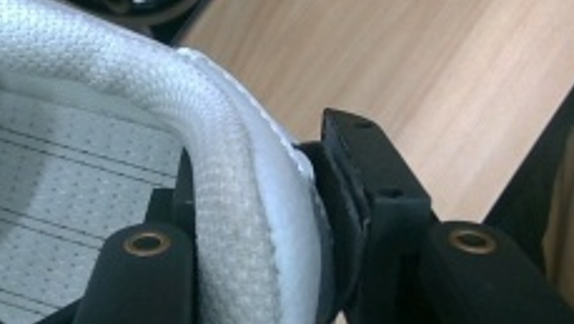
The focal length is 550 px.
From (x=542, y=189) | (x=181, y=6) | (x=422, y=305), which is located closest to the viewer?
(x=422, y=305)

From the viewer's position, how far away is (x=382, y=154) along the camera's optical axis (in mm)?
97

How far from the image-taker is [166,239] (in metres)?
0.078

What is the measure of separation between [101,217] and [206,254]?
0.259 feet

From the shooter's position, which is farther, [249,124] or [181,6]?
[181,6]

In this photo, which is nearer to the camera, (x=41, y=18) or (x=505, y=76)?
(x=41, y=18)

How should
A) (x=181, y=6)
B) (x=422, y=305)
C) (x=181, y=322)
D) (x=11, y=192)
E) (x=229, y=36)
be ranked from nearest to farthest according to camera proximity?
(x=181, y=322)
(x=422, y=305)
(x=11, y=192)
(x=181, y=6)
(x=229, y=36)

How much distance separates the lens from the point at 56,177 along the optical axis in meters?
0.145

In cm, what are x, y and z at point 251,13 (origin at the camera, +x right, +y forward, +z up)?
(-2.6, 39.5, 10.7)

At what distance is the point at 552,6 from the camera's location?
412 mm

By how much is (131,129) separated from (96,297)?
3.45 inches

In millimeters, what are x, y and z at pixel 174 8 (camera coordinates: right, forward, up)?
(-62, 293, 83)

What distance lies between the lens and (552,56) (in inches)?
16.12

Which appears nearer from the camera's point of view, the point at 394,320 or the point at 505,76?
the point at 394,320

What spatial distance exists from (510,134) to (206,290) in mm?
370

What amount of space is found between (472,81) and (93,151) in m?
0.322

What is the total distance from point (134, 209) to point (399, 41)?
299 millimetres

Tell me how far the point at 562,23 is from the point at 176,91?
39.3cm

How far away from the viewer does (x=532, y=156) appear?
476 mm

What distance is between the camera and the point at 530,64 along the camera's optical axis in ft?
1.337

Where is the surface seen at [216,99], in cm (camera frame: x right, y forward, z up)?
(-1.3, 9.6, 1.1)

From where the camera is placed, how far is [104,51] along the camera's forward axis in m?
0.098

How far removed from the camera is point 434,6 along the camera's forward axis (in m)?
0.404
